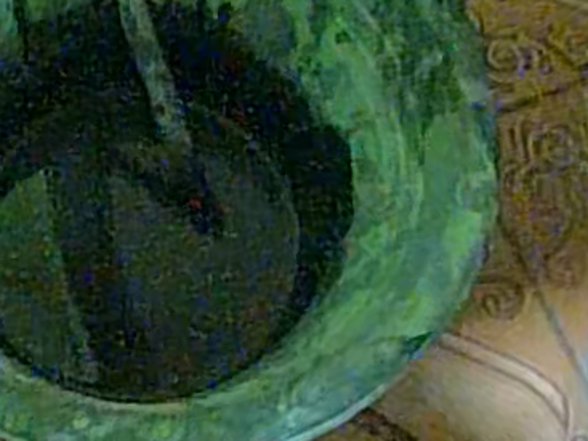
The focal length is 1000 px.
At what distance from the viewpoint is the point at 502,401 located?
0.508 meters

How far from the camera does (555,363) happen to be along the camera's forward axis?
0.520 metres

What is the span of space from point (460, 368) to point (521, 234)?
79 mm

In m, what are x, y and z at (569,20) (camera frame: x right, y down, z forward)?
(0.154, -0.114, 0.585)

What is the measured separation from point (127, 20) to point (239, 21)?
0.050 meters

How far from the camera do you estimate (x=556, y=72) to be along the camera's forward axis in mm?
570

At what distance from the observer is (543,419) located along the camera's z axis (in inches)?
20.01

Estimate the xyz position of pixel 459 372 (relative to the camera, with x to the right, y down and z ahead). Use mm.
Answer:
(78, 73, 507)

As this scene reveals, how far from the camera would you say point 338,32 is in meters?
0.444

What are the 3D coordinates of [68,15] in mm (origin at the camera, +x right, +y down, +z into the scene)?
(-98, -89, 421)

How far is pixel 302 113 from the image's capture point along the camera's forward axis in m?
0.465

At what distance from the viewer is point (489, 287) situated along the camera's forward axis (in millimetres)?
528

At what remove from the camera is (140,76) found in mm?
446

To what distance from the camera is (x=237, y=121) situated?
46.5 centimetres

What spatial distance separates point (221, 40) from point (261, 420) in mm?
192
